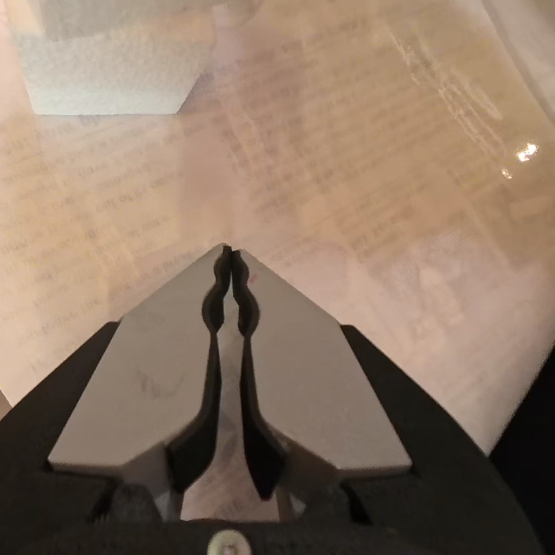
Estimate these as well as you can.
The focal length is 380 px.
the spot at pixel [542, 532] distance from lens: 6.5 in.
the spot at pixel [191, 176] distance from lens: 5.7 in.
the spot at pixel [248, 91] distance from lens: 6.2 in.
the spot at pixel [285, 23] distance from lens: 6.6 in.
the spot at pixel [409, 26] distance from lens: 7.8 in.
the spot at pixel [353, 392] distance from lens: 3.1 in.
